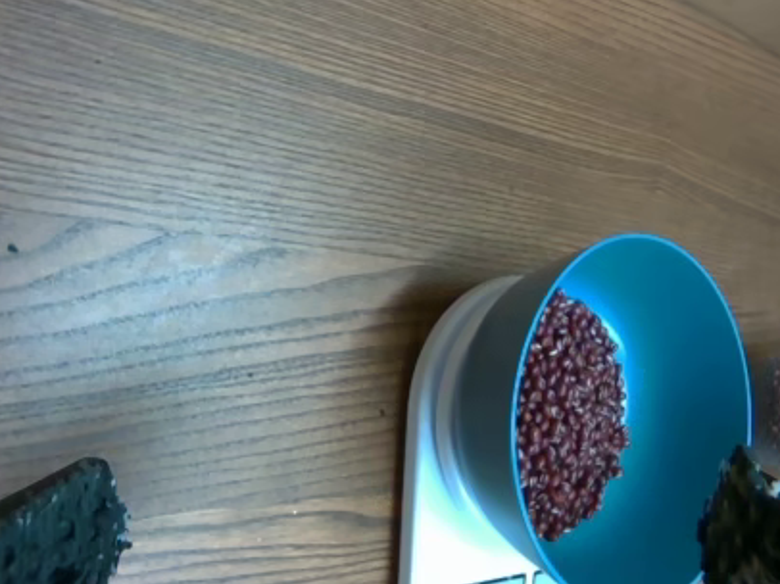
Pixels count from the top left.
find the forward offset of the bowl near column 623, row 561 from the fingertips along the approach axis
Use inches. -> Around 5.6 inches to go.
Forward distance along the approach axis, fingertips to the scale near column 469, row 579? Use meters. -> Estimated 0.144 meters.
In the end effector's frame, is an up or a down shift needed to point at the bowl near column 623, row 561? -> It's down in the gripper's frame.
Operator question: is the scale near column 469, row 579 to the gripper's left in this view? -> no
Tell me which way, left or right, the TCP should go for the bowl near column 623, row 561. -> right
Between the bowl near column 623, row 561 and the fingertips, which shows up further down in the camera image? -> The bowl near column 623, row 561 is further down in the camera image.
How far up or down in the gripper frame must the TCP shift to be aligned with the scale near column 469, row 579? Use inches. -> Shift 8.1 inches down.
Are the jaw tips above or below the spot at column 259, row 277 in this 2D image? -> In the 2D image, the jaw tips are below the spot at column 259, row 277.
